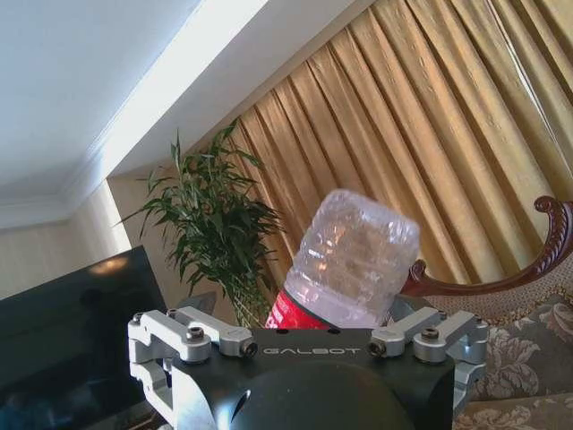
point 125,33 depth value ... 178.2 centimeters
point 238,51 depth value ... 187.8 centimeters
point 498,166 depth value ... 185.6 centimeters
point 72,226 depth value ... 313.0 centimeters
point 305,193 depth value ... 258.9 centimeters
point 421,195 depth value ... 210.8 centimeters
